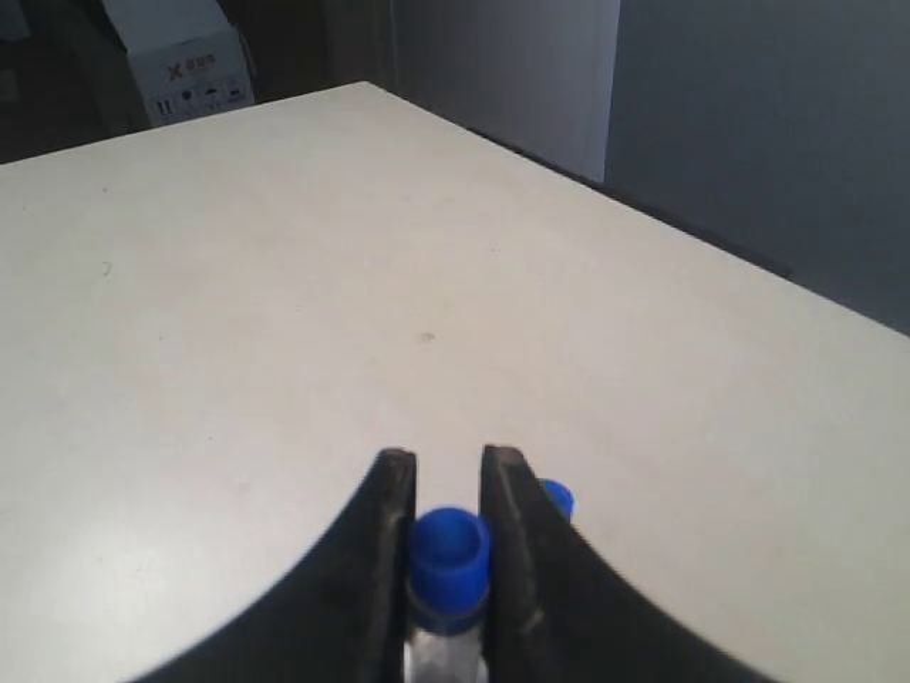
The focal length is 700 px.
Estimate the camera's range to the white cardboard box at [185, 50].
128 centimetres
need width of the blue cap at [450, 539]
1 centimetre
